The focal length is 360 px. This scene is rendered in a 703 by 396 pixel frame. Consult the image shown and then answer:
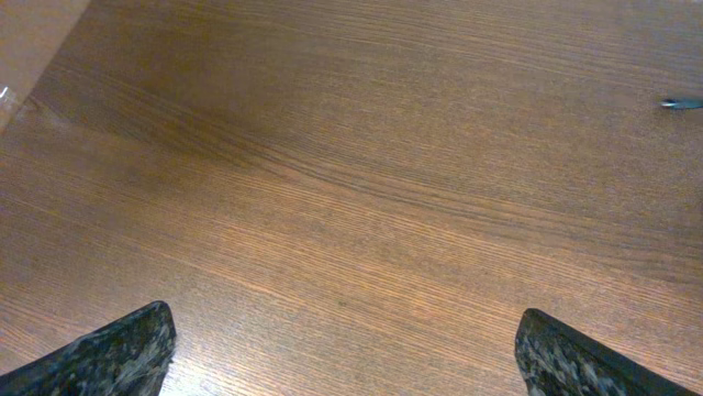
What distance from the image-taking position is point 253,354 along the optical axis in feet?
0.95

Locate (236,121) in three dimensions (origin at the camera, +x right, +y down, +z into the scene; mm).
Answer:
(-121, -81, 372)

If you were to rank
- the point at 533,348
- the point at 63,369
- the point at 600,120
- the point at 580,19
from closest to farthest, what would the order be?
the point at 63,369 → the point at 533,348 → the point at 600,120 → the point at 580,19

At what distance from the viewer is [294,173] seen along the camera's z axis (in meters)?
0.34

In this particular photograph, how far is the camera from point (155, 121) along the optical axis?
388mm

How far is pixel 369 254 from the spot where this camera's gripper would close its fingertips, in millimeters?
212

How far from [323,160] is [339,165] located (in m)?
0.02

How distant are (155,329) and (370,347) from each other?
8.75 inches

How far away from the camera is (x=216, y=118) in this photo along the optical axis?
378 millimetres

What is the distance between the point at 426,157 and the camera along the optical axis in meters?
0.33

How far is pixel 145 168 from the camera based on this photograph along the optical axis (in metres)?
0.37

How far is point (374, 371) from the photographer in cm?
27.5

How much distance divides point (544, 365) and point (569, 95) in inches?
12.70

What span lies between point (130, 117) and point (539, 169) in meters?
0.43

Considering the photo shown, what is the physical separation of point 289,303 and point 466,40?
312 mm

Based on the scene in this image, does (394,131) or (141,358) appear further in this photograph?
(394,131)

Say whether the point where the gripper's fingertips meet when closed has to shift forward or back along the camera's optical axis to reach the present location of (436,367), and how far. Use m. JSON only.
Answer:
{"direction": "forward", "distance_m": 0.174}

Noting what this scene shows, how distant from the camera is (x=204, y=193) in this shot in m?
0.35

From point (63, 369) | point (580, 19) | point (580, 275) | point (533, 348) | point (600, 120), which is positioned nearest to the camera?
point (63, 369)

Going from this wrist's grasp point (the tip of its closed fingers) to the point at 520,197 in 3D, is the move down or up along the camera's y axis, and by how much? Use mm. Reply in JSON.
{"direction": "up", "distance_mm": 35}

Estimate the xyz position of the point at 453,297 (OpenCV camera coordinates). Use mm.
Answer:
(81, 79, 285)

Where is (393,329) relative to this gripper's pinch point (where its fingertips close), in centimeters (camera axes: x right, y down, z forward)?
(3.4, 7.0, 18.8)

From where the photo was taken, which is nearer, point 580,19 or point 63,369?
point 63,369

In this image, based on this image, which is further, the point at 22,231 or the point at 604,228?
the point at 22,231

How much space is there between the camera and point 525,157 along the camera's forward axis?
316mm

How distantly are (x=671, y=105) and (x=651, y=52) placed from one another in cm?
5.9

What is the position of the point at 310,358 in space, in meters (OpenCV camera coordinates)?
(-0.034, 0.127, 0.284)
